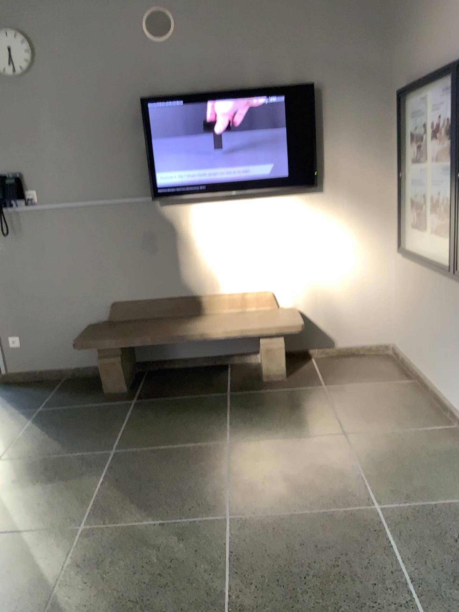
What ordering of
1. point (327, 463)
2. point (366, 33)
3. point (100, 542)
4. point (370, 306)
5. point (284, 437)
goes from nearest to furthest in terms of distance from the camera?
point (100, 542), point (327, 463), point (284, 437), point (366, 33), point (370, 306)

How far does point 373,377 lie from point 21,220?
2.95 m

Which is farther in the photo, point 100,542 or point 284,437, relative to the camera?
point 284,437

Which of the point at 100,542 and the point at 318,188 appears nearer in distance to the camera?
the point at 100,542

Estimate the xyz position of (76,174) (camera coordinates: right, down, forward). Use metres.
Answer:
(-1.18, -1.00, 3.94)

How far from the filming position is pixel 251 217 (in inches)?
158

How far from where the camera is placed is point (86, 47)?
12.2 ft

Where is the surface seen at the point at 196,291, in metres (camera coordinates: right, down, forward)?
(-0.28, -0.10, 4.17)

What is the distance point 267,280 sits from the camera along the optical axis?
414 cm

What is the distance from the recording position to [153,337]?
3.77 metres

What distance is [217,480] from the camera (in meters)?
2.66

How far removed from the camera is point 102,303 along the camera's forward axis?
13.8 feet

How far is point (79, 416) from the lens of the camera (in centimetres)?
355

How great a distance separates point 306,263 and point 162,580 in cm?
265

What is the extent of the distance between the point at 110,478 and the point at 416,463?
1.61 m

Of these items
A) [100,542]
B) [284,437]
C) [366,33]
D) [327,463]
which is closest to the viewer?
[100,542]

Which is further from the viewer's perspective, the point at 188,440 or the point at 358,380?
the point at 358,380

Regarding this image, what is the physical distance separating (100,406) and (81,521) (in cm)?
131

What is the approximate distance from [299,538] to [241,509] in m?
0.33

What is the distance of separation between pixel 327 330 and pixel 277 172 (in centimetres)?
135

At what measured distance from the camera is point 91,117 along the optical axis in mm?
3832

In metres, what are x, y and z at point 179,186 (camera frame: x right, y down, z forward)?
(-0.39, -0.89, 3.88)

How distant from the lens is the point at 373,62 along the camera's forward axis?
3.71 meters
